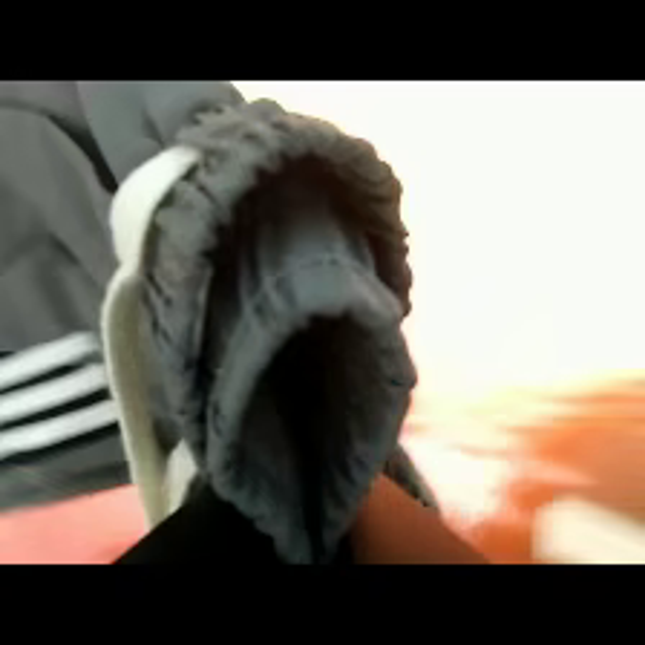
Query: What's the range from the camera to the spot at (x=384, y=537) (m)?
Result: It's roughly 0.111 m from the lens.
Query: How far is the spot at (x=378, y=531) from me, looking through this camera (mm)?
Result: About 113 mm from the camera.
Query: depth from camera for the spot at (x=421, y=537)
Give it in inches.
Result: Close to 4.4 in.
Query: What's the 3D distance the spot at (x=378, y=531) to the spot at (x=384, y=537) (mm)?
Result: Roughly 3 mm in a straight line.
